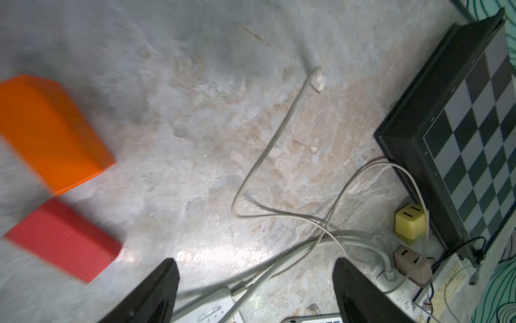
Q: Required end-effector translation to the orange block located at (x=50, y=131)?
A: left 119 millimetres, up 57 millimetres, forward 40 millimetres
Q: Could you work out how far sideways the hand needs to shift to line up with the red block located at (x=64, y=240)?
A: left 136 millimetres
Q: To get my fingers lined up with the yellow charger, which way and how far do I move sideways?
A: right 229 millimetres
Q: What is the depth gap between the gripper fingertips and the yellow charger, along the approach direction only?
A: 137 millimetres
